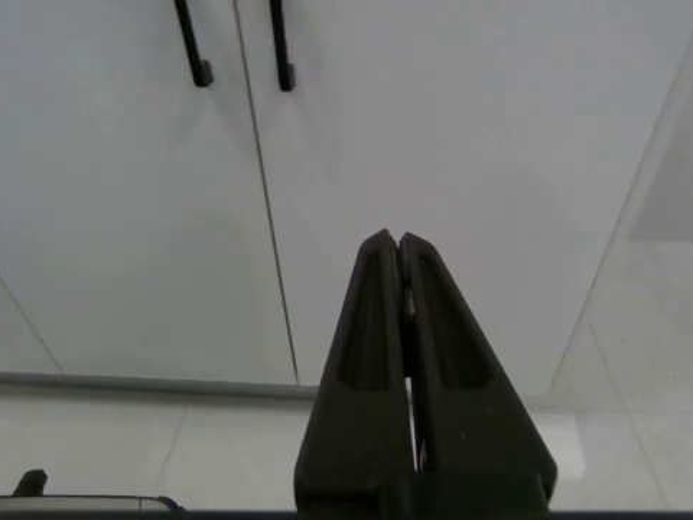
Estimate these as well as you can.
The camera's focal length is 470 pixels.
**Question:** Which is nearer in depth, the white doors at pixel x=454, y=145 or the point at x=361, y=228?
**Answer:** The white doors at pixel x=454, y=145

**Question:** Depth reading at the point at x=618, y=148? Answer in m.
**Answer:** 0.454 metres

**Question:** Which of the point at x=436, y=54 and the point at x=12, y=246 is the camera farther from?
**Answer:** The point at x=12, y=246

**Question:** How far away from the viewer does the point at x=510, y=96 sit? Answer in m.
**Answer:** 0.434 metres

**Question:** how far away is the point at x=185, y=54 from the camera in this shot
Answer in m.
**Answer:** 0.441 metres

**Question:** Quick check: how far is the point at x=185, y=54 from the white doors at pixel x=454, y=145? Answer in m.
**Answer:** 0.269 metres

